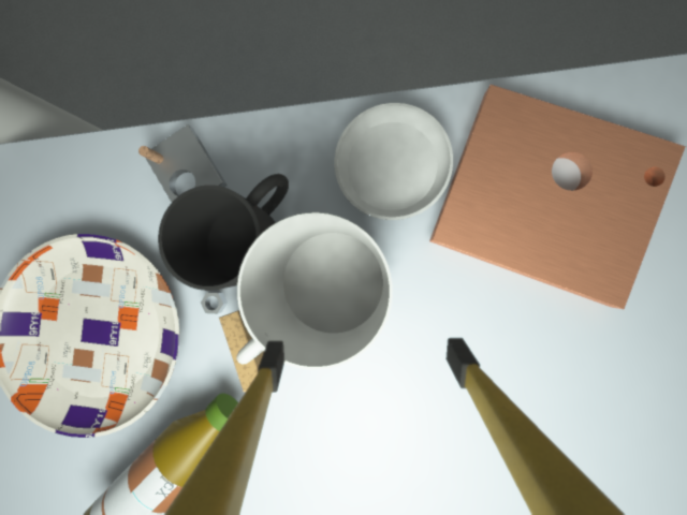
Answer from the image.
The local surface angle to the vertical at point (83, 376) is 90°.
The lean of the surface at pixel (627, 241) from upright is 90°.
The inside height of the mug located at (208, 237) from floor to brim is 69 mm.
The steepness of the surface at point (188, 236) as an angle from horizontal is 88°.
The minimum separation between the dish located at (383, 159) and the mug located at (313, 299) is 21 mm.
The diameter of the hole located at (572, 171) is 33 mm.
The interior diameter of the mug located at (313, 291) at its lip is 93 mm.
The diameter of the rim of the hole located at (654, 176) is 16 mm.
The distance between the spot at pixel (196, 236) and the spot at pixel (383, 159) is 182 mm.
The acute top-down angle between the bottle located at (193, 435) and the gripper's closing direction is 44°.
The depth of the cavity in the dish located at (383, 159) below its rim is 15 mm.
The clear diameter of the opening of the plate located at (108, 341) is 179 mm.
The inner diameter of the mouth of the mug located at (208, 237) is 73 mm.
